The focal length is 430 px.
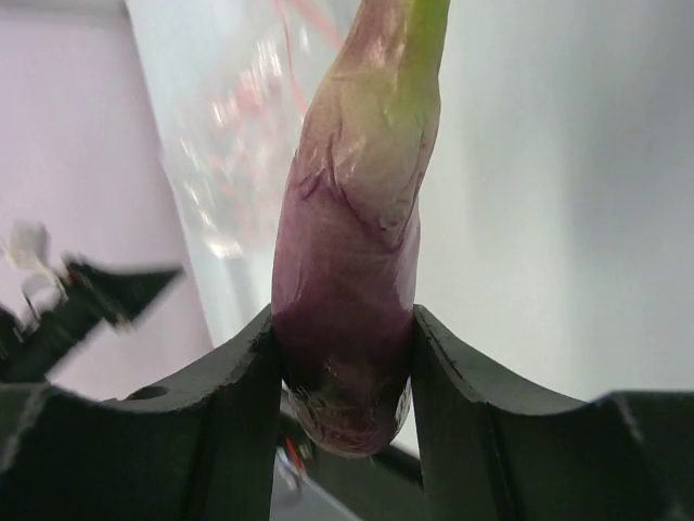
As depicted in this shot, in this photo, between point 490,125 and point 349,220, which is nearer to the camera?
point 349,220

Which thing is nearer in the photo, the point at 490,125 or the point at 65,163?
the point at 490,125

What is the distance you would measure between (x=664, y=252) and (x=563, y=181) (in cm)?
7.0

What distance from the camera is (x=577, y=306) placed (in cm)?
28.2

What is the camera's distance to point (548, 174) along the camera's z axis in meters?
0.274

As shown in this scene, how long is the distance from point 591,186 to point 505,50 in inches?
4.10

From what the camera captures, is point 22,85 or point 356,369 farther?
point 22,85

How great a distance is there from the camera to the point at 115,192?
826 mm

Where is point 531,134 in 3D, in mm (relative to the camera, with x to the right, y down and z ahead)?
(118, -85, 276)

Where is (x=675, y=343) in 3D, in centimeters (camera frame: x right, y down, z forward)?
(18.7, 4.6, 24.3)

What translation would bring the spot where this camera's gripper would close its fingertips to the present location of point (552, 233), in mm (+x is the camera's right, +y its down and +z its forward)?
(136, -37, 133)

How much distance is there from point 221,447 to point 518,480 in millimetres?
47

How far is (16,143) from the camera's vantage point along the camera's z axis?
28.75 inches

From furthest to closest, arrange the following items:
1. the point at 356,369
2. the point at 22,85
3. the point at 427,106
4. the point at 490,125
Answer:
the point at 22,85 > the point at 490,125 > the point at 356,369 > the point at 427,106

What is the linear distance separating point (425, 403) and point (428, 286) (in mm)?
276

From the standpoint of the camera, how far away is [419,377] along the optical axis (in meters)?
0.122

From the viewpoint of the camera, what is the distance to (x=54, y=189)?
765 millimetres

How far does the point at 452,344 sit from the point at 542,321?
23.2cm

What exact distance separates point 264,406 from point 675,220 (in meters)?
0.241

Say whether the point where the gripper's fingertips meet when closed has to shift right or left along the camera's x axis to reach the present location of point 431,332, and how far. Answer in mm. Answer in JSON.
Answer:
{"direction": "right", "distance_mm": 22}

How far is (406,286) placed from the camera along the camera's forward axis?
0.117m

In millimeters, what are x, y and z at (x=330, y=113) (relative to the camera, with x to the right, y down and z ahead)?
(-5, -33, 94)

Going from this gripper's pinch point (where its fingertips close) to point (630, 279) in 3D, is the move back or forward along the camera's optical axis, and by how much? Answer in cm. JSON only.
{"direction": "forward", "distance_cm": 10.3}

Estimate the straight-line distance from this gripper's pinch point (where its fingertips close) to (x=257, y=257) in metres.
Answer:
0.505

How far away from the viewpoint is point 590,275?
270 mm

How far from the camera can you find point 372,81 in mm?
91

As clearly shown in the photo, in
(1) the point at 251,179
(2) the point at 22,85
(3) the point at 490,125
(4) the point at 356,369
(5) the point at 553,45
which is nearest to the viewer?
(4) the point at 356,369
